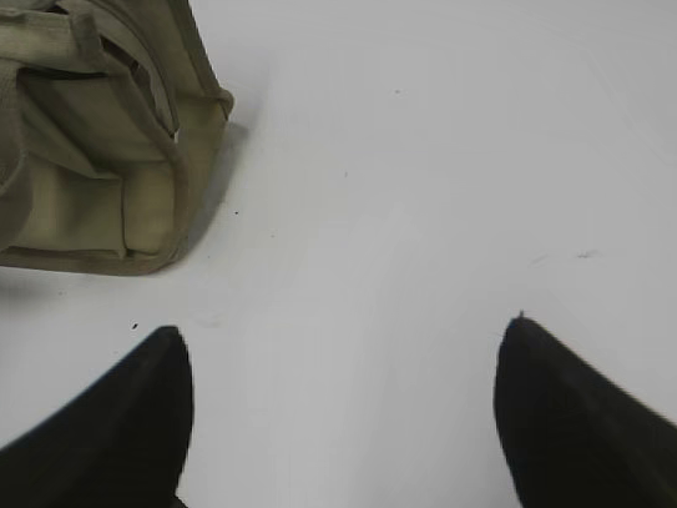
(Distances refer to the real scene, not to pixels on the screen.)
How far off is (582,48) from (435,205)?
199 millimetres

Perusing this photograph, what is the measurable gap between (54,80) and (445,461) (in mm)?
262

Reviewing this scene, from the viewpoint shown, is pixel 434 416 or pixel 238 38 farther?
pixel 238 38

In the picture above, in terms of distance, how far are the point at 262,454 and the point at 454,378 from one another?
11.2cm

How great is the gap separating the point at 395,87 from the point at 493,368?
230 millimetres

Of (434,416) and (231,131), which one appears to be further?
(231,131)

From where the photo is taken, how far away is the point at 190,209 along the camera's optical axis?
376 millimetres

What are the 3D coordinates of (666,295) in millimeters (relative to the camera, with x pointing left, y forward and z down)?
(-197, 367, 25)

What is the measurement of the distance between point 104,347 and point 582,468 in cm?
32.3

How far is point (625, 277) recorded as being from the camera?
0.374 meters

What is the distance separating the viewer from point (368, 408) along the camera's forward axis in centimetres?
33.5

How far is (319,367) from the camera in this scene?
1.142ft

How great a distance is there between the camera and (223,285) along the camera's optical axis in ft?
1.240

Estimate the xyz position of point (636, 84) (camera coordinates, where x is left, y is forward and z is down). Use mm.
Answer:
(-226, 461, -128)

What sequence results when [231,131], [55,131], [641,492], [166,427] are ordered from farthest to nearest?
1. [231,131]
2. [55,131]
3. [166,427]
4. [641,492]

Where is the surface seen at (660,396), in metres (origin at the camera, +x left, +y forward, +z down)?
(-0.176, 0.334, 0.078)

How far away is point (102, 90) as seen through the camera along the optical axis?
283mm

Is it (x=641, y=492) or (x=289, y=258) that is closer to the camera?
(x=641, y=492)

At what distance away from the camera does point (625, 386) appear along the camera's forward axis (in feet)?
1.108

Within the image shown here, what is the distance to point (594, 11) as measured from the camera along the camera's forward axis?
0.507m

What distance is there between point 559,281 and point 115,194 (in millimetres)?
269

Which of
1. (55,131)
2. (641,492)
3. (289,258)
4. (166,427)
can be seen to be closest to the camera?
(641,492)

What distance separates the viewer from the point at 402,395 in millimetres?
338
